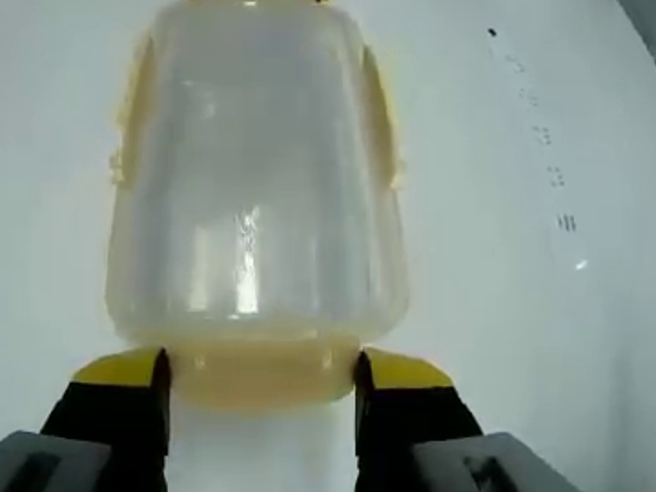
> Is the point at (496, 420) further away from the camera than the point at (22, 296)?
Yes.
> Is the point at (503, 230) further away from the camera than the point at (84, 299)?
Yes.
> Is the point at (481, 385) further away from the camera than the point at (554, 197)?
No.
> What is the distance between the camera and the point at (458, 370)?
0.237 m.
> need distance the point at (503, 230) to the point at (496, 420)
0.139 m.
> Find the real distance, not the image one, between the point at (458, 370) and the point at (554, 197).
0.180 m.
